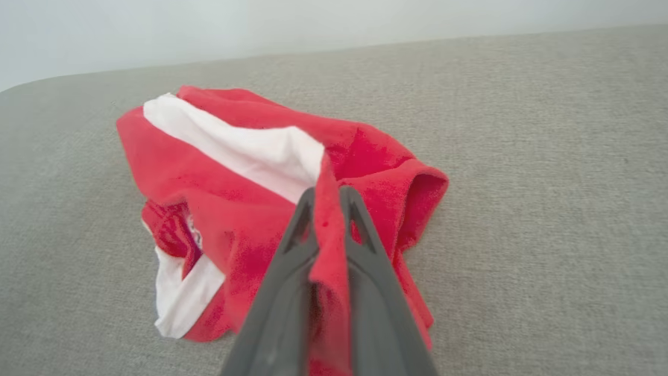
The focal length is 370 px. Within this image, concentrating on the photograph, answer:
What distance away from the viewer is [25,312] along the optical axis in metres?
0.23

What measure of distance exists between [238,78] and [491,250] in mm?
289

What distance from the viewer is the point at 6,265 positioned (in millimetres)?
262

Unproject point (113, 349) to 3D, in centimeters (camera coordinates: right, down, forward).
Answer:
(-12.1, 8.9, 20.7)

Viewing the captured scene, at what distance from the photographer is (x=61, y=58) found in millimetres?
662

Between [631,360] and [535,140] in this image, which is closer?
[631,360]

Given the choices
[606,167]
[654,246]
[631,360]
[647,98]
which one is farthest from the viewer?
[647,98]

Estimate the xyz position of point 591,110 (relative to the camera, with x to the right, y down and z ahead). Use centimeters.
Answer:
(17.7, -5.3, 24.2)

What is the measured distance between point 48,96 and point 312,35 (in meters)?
0.35

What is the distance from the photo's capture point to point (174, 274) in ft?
0.66

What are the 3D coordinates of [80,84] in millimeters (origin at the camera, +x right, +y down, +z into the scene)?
(-318, -129, 449)

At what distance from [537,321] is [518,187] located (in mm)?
77

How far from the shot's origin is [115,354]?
0.20 metres

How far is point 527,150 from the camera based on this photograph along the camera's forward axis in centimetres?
23.0

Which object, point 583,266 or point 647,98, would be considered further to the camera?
point 647,98

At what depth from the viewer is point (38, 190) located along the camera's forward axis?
0.31 metres

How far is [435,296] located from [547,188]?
9.4 centimetres

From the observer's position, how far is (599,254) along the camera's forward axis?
181mm

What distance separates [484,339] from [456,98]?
175mm

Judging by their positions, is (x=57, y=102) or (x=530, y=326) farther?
(x=57, y=102)

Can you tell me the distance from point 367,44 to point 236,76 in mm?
226

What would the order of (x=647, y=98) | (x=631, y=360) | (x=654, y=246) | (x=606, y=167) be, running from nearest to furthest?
(x=631, y=360) → (x=654, y=246) → (x=606, y=167) → (x=647, y=98)

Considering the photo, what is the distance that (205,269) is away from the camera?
18.5 cm
